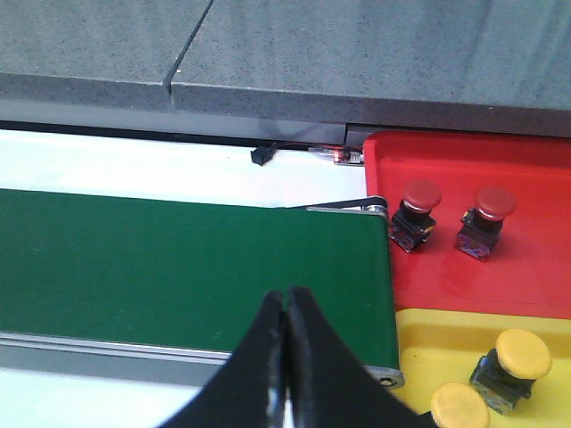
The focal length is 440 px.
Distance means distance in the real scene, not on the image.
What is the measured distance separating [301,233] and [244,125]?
9.23 inches

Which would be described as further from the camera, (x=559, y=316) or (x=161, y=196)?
(x=161, y=196)

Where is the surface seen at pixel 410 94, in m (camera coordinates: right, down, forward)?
(0.150, -0.127, 0.517)

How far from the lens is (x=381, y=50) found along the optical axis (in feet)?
1.940

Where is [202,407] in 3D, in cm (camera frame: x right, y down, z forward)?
(-1.2, 3.0, 6.5)

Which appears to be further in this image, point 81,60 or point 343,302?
point 81,60

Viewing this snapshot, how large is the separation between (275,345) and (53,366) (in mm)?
384

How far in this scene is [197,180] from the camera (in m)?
0.556

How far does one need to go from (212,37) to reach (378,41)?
230 mm

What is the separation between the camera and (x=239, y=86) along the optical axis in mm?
528

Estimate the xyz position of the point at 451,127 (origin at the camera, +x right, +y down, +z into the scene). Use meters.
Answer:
(0.203, -0.092, 0.531)

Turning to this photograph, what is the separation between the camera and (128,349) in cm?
33.6

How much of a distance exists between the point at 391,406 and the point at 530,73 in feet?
1.969

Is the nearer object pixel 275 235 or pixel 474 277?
pixel 275 235

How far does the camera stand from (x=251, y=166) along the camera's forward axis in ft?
1.884

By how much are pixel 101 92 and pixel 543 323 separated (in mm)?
538

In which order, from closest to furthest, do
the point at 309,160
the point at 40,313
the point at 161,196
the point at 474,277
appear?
the point at 40,313 → the point at 474,277 → the point at 161,196 → the point at 309,160

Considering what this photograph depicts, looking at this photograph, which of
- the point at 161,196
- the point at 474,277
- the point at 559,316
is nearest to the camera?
the point at 559,316

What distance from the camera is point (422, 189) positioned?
0.431 metres

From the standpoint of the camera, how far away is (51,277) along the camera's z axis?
1.224ft

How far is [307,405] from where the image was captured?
2.64 inches

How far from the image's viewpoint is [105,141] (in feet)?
1.998

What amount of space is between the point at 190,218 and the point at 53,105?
31.0 centimetres
